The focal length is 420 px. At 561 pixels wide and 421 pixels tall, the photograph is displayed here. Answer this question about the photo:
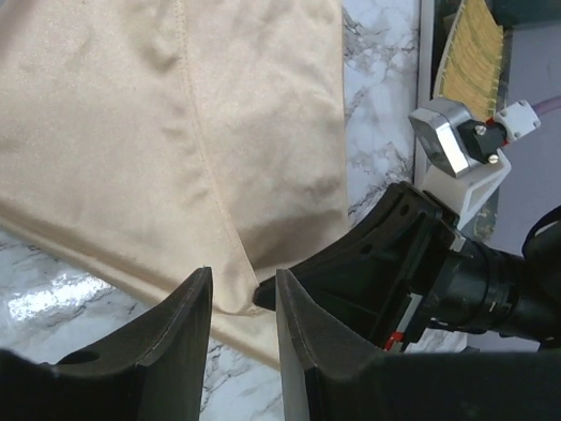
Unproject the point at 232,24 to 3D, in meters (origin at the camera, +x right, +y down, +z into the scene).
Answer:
(-0.032, -0.124, 0.281)

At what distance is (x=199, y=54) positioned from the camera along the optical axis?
0.264 m

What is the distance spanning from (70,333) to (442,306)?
0.222m

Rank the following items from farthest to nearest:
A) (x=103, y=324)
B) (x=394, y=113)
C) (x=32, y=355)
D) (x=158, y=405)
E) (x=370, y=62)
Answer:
(x=394, y=113)
(x=370, y=62)
(x=103, y=324)
(x=32, y=355)
(x=158, y=405)

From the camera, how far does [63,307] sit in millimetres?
216

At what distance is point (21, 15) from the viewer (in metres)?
0.188

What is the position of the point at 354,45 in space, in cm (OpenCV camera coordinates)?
(6.8, -15.1, 39.2)

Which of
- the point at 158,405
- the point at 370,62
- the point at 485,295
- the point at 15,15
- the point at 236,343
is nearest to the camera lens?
the point at 158,405

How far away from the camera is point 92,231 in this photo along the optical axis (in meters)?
0.221

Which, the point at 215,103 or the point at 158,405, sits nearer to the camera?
the point at 158,405

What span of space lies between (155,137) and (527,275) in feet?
0.821

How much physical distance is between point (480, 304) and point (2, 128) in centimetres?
28.4

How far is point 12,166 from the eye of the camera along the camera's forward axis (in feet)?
0.622

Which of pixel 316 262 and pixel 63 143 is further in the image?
pixel 316 262

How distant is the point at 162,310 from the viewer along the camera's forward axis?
0.329ft

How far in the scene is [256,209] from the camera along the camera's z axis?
31.7 centimetres

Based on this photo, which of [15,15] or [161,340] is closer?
[161,340]

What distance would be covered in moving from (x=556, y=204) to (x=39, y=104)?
0.737m

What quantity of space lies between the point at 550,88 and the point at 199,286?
733 millimetres

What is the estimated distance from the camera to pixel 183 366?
0.293 ft

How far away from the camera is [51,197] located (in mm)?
204

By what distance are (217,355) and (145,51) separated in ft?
0.689

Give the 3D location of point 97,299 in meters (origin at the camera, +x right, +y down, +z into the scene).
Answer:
(-0.103, 0.050, 0.230)
